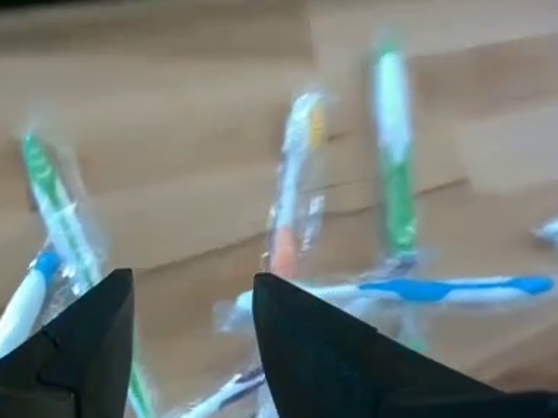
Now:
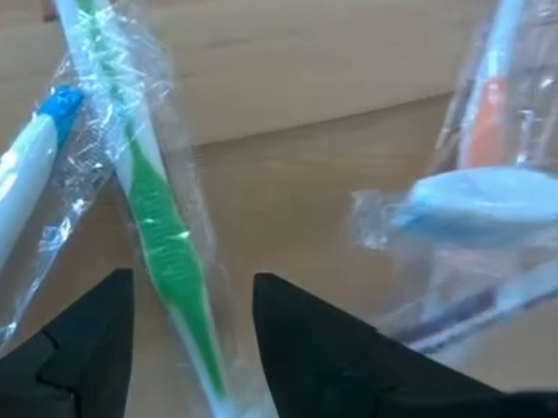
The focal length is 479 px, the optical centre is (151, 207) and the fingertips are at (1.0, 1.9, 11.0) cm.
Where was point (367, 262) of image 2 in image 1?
[222, 341]
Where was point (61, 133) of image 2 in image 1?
[48, 281]
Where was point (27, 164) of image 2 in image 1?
[28, 298]
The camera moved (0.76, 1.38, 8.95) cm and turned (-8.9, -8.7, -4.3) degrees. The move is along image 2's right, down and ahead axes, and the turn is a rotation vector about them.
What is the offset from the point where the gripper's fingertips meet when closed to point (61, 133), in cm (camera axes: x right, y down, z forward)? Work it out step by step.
Match in image 1: (48, 281)
Lens distortion: small
Without the rotation = (48, 281) rotated by (8.9, 8.7, 4.3) degrees = (121, 200)
Parallax in y = 200 - 133 = 67 px
Pixels from centre = 200 - 207 = -7 px
Depth = (focal length * move down - pixels from centre * move ahead) / parallax = (479 * 1.38 - (-7) * 8.95) / 67 = (661.02 - (-62.65)) / 67 = 723.67 / 67 = 10.8 cm
Right of the camera = (x - centre x) * depth / focal length = (61 - 151) * 10.8 / 479 = -2.0 cm
Down from the camera = (y - centre y) * depth / focal length = (133 - 207) * 10.8 / 479 = -1.7 cm
Offset = (right, down, depth) - fingertips = (-2.0, -1.7, 10.8) - (1.0, 1.9, 11.0) = (-3.0, -3.6, -0.2) cm
Would the fingertips close on that exact spot? no
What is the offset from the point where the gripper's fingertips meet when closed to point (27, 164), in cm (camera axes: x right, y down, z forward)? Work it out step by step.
Match in image 1: (28, 298)
Lens distortion: small
Without the rotation = (28, 298) rotated by (8.9, 8.7, 4.3) degrees = (101, 215)
Parallax in x = 101 - 27 = 74 px
Pixels from centre = 101 - 151 = -50 px
Depth = (focal length * move right - pixels from centre * move ahead) / parallax = (479 * 0.76 - (-50) * 8.95) / 74 = (364.04 - (-447.5)) / 74 = 811.54 / 74 = 11.0 cm
Right of the camera = (x - centre x) * depth / focal length = (27 - 151) * 11.0 / 479 = -2.8 cm
Down from the camera = (y - centre y) * depth / focal length = (164 - 207) * 11.0 / 479 = -1.0 cm
Offset = (right, down, depth) - fingertips = (-2.8, -1.0, 11.0) - (1.0, 1.9, 11.0) = (-3.8, -2.9, 0.0) cm
Would the fingertips close on that exact spot? no
